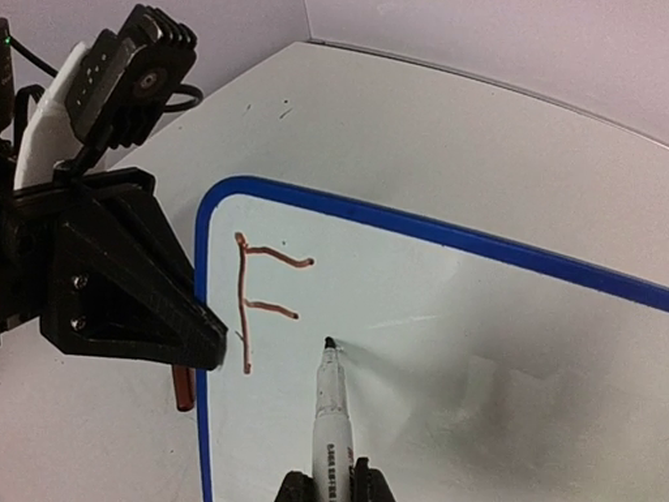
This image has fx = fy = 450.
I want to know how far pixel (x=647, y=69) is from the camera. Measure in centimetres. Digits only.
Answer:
41.2
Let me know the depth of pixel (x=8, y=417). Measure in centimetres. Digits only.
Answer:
31.1
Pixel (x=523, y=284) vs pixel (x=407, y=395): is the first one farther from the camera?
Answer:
no
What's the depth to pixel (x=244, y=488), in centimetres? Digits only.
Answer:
18.6
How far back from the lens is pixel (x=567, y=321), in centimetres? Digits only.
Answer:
10.7
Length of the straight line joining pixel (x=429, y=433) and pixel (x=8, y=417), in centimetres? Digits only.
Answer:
38.0
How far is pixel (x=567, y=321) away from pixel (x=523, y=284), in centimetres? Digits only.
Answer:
1.6
